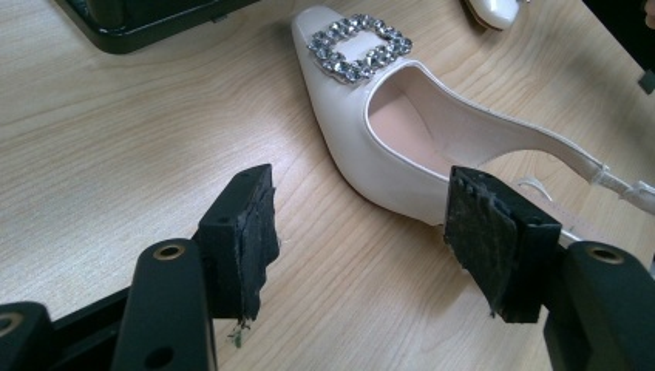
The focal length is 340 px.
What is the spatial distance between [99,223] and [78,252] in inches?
0.56

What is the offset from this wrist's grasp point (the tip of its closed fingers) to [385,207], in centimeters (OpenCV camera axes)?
(2.3, 1.1, 7.9)

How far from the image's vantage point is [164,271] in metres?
0.06

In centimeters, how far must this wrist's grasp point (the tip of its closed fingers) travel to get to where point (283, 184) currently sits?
8.1

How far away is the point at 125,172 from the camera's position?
0.517ft

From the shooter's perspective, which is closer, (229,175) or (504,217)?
(504,217)

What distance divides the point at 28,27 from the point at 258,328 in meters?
0.18

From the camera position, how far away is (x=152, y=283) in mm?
61

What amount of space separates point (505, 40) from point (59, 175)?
36.7 centimetres

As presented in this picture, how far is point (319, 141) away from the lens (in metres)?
0.20

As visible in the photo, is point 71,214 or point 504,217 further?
point 71,214

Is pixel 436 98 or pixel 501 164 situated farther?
pixel 501 164

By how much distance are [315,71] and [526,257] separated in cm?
14.8

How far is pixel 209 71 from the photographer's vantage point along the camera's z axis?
0.19 m

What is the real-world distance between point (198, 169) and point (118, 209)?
0.04 m

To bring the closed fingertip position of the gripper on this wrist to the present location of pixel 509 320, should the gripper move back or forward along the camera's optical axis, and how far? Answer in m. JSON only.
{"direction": "back", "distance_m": 0.033}

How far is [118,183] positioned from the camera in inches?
6.10

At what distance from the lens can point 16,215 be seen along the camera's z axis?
0.14 metres

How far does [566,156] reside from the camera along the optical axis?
160mm

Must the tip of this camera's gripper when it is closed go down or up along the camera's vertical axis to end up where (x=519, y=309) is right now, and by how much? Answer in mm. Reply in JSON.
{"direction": "down", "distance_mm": 27}

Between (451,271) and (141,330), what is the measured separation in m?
0.19

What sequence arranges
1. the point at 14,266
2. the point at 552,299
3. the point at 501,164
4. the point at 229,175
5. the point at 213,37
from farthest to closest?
the point at 501,164
the point at 213,37
the point at 229,175
the point at 14,266
the point at 552,299

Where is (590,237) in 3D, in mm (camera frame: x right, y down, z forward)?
(213, 42, 269)

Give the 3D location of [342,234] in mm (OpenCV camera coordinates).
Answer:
(8, 27, 189)

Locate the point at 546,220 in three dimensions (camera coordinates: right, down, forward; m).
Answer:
(0.047, 0.007, 0.072)

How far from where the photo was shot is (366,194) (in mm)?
190

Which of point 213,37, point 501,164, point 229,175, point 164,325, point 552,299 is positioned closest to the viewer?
point 164,325
